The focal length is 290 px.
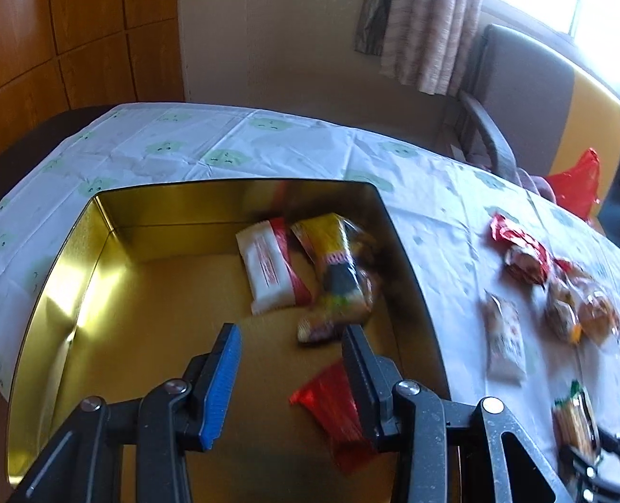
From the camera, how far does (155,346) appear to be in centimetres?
19.5

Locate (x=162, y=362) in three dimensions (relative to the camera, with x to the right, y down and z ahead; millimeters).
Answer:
(-109, 84, 188)

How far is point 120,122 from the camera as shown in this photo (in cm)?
45.3

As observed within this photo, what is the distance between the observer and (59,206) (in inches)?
11.22

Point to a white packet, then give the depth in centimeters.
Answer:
(271, 267), 23.2 centimeters

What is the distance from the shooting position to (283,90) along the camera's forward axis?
1.31 meters

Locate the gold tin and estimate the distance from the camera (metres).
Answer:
(112,255), 0.244 metres

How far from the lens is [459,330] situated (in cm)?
23.0

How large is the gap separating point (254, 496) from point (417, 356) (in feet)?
0.47

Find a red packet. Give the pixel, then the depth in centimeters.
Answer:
[331,403], 16.9 centimeters

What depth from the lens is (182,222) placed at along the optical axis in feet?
0.90

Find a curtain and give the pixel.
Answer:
(426, 3)

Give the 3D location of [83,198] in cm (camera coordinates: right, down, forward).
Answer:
(-29.8, -7.2, 29.8)

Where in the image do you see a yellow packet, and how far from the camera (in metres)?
[340,274], 0.214 metres

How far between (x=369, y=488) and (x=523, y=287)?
274 millimetres

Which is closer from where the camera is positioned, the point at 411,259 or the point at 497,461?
the point at 497,461

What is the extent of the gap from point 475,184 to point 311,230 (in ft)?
1.01

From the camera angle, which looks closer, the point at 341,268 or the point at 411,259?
the point at 341,268

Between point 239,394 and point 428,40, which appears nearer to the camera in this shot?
point 239,394

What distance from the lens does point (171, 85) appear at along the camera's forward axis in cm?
130.5

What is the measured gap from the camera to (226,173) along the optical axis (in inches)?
13.29

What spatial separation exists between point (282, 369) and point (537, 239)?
0.40 metres
